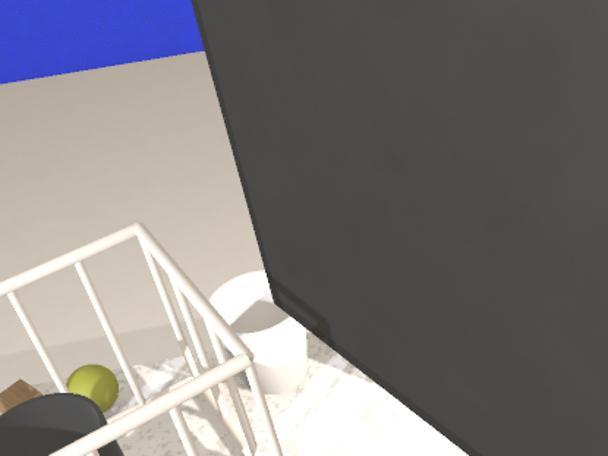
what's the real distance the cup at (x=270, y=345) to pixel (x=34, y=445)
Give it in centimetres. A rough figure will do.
18 centimetres

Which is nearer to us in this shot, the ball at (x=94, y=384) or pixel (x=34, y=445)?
Pixel (x=34, y=445)

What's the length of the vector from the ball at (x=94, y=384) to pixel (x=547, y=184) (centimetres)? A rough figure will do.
48 centimetres

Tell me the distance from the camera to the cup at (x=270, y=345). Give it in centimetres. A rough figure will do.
62 centimetres

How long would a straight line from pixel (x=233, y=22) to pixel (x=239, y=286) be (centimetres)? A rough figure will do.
30 centimetres

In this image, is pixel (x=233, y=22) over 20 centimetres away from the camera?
Yes

